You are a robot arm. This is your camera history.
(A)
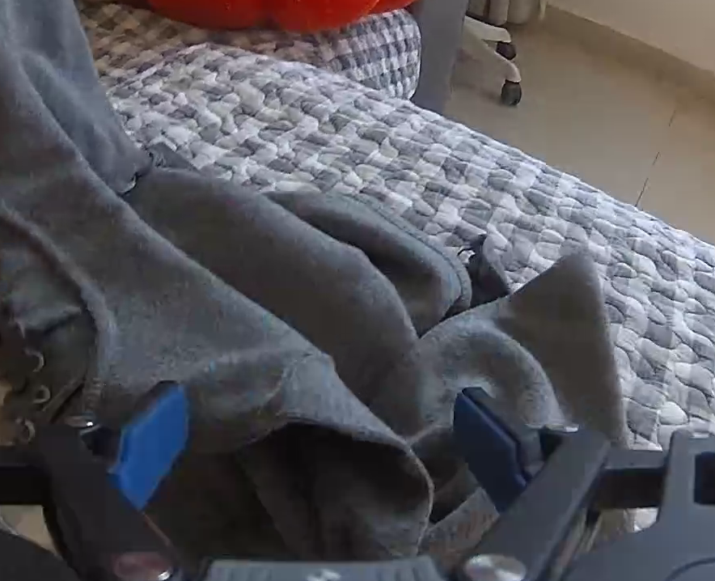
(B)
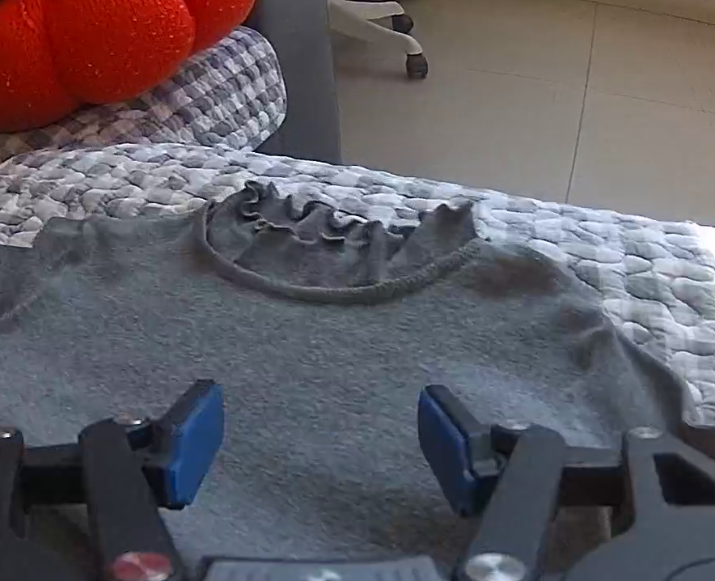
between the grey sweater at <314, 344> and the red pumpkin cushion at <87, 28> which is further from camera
The red pumpkin cushion
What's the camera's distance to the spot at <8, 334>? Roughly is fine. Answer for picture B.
About 27 centimetres
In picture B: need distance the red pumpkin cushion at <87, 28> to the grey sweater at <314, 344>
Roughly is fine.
About 34 centimetres
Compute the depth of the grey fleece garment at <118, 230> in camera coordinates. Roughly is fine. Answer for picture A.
About 21 centimetres
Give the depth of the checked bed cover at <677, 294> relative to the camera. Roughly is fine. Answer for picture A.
About 32 centimetres
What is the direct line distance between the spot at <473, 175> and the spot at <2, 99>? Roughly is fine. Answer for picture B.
About 83 centimetres
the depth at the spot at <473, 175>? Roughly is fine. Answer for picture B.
About 107 centimetres
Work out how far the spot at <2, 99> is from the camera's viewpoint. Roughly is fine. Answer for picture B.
About 41 centimetres
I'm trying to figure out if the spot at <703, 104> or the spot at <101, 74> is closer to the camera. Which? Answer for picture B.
The spot at <101, 74>
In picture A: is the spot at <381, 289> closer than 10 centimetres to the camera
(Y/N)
N
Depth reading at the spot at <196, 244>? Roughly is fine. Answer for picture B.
About 30 centimetres
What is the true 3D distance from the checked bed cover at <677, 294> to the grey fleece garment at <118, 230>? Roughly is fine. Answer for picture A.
About 30 centimetres
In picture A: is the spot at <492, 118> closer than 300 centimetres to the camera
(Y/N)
Y
